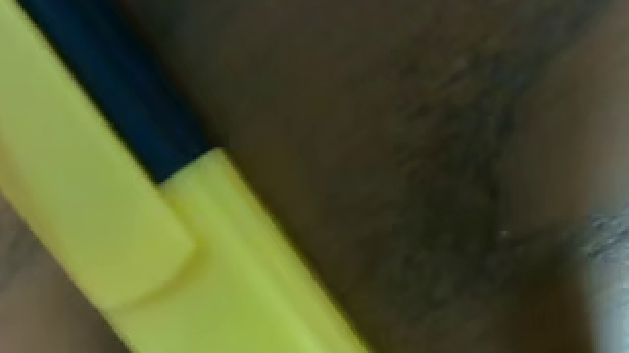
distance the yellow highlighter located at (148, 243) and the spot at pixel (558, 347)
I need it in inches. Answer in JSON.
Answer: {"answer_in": 2.2}
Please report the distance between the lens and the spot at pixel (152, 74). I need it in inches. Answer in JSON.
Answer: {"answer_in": 3.4}
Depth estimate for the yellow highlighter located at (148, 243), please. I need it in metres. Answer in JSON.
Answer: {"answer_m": 0.083}
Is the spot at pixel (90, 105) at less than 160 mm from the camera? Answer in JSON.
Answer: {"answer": true}
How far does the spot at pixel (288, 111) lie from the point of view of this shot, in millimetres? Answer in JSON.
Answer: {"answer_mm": 89}
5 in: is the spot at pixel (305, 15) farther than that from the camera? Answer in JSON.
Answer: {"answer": false}
